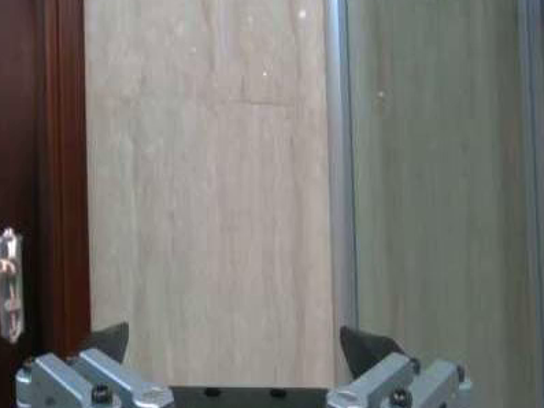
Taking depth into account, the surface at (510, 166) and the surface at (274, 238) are 40.7 centimeters apart.
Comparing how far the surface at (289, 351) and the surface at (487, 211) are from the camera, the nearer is the surface at (487, 211).
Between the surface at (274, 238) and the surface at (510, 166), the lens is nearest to the surface at (510, 166).
